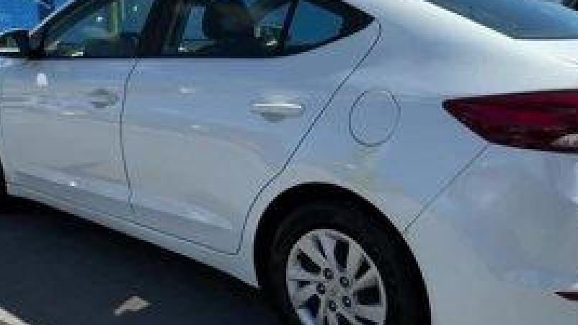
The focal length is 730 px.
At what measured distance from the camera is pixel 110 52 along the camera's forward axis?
3.87 m

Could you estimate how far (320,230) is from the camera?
2.80 meters

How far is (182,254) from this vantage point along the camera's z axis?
11.7ft

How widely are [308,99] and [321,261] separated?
63 centimetres

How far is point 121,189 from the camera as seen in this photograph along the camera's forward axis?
3756 mm

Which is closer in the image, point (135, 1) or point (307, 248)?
point (307, 248)

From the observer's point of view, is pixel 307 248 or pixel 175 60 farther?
pixel 175 60

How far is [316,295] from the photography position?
9.63ft

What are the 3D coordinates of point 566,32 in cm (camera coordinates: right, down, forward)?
(113, -53, 290)

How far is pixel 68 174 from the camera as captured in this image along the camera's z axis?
13.6ft

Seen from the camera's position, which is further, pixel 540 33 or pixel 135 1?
pixel 135 1

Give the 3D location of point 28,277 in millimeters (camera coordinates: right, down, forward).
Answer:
(-1392, 616, 4009)

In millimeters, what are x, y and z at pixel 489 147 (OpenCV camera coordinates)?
(643, -48, 2295)

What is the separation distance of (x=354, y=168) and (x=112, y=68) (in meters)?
1.68

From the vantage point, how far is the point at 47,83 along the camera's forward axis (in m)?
4.21

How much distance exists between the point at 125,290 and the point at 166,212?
24.0 inches

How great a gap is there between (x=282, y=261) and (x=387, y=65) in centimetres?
92

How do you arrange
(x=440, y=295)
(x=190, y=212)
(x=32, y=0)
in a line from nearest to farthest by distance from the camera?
1. (x=440, y=295)
2. (x=190, y=212)
3. (x=32, y=0)

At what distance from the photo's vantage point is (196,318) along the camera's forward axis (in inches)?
138

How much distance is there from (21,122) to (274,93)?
2.17 meters

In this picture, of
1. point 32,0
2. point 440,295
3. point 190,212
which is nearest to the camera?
point 440,295

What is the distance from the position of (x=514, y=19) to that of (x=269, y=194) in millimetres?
1228

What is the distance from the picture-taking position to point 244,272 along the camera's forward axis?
321 cm
